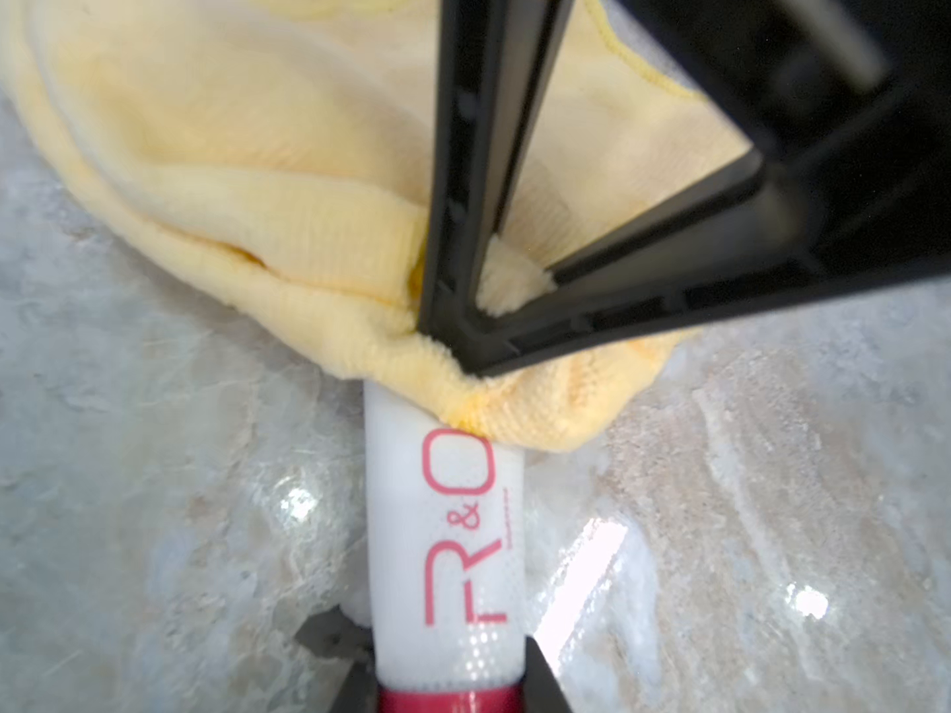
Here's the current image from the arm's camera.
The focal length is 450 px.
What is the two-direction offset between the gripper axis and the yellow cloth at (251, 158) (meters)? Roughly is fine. Left: 0.04m, up: 0.09m.
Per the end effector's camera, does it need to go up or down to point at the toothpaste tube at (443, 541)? Up.
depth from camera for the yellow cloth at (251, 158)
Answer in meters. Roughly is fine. 0.09m.
